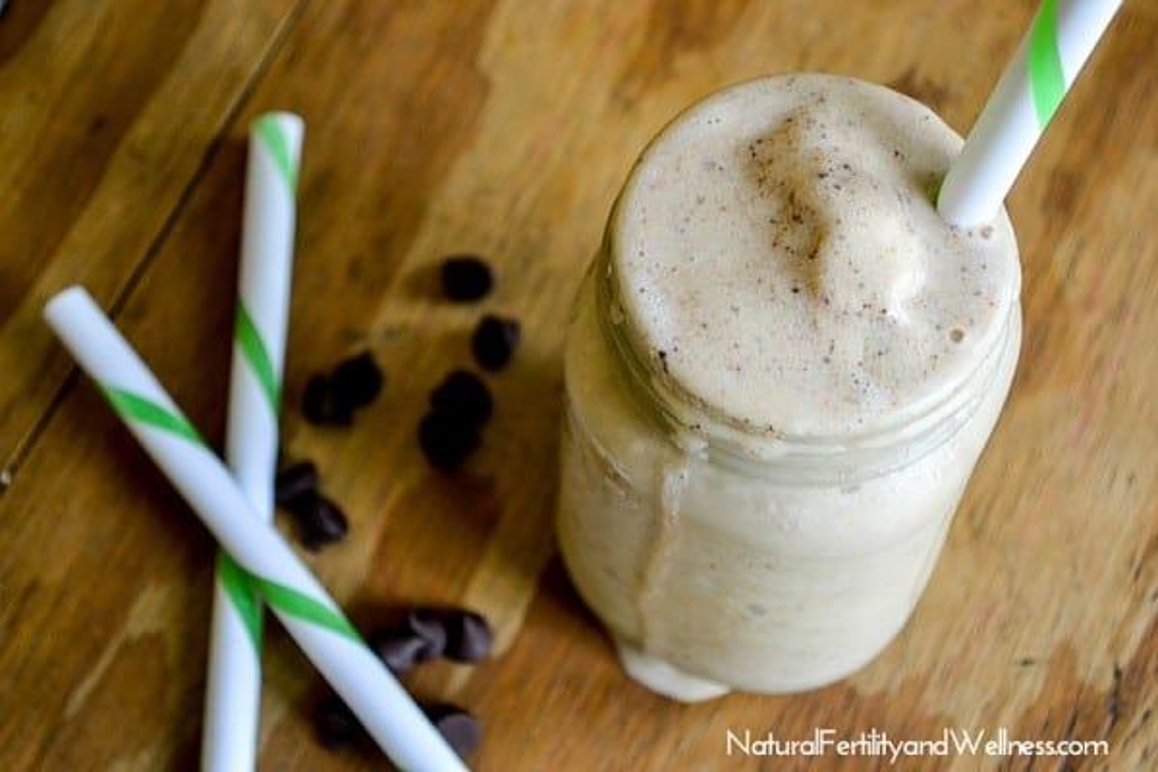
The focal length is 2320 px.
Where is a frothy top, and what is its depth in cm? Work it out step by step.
Position in the image: (805, 261)
Opposite edges: (616, 207), (1006, 315)
Apparent size = √((1006 − 616)² + (315 − 207)²) = 405 px
Real size ≈ 6.7 cm
Depth = focal length × real size / apparent size = 2320 × 6.7 / 405 = 38.4 cm
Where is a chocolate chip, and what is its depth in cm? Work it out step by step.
Position in the image: (412, 639)
Opposite edges: (379, 655), (444, 624)
Apparent size = √((444 − 379)² + (655 − 624)²) = 72 px
Real size ≈ 1.5 cm
Depth = focal length × real size / apparent size = 2320 × 1.5 / 72 = 48.3 cm
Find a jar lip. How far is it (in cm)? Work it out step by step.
Position in the image: (771, 441)
Opposite edges: (624, 379), (956, 429)
Apparent size = √((956 − 624)² + (429 − 379)²) = 336 px
Real size ≈ 5.6 cm
Depth = focal length × real size / apparent size = 2320 × 5.6 / 336 = 38.7 cm
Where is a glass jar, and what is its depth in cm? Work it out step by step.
Position in the image: (747, 487)
Opposite edges: (747, 689), (765, 82)
Apparent size = √((765 − 747)² + (689 − 82)²) = 607 px
Real size ≈ 11.0 cm
Depth = focal length × real size / apparent size = 2320 × 11.0 / 607 = 42.0 cm
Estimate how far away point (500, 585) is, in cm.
50.7
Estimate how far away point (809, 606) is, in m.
0.448
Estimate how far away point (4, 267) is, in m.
0.528
